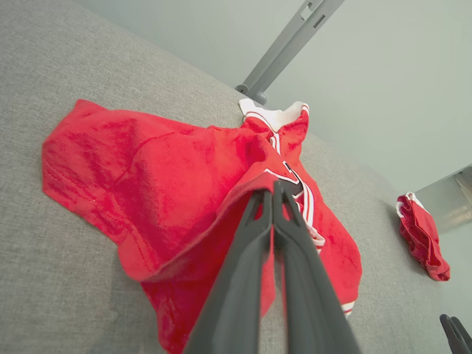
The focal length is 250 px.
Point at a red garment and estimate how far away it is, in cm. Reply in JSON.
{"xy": [418, 231], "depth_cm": 47.5}
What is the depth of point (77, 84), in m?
0.223
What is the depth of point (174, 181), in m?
0.190
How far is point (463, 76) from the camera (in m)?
0.746
